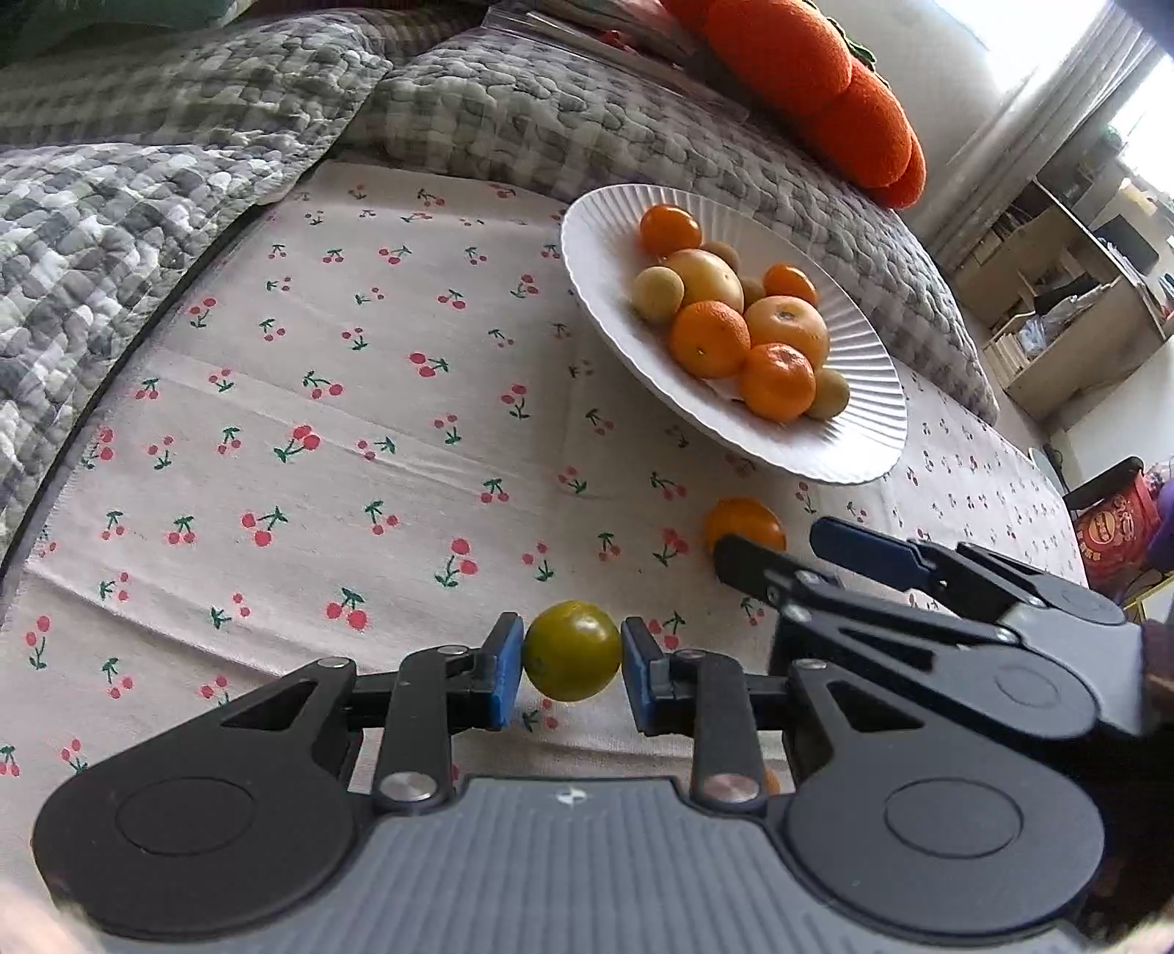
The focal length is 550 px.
Operator: Is the green fruit near x=572, y=650's width under 1 centimetre?
Robot: no
Operator: please estimate depth for the white ribbed plate
Answer in centimetres.
Robot: 24.3 centimetres
Operator: Which of these is closer to the viewer: the green fruit near x=572, y=650 or the orange near x=706, y=336?
Robot: the green fruit
